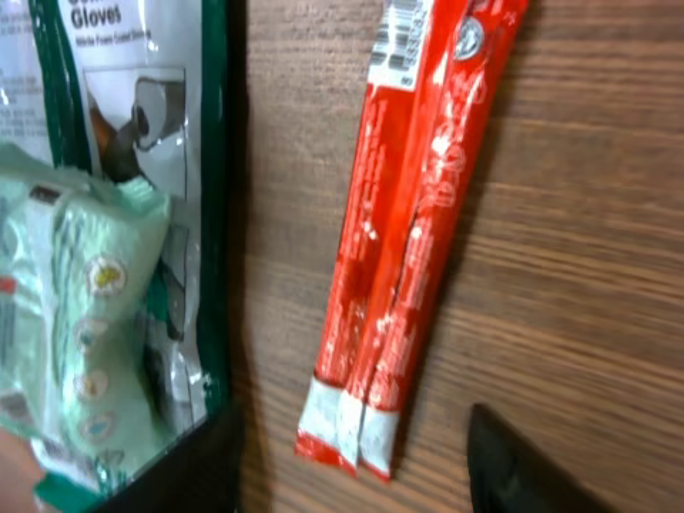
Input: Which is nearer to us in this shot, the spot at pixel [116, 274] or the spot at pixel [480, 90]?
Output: the spot at pixel [480, 90]
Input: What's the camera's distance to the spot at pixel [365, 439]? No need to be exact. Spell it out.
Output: thirteen centimetres
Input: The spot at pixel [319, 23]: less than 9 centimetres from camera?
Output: no
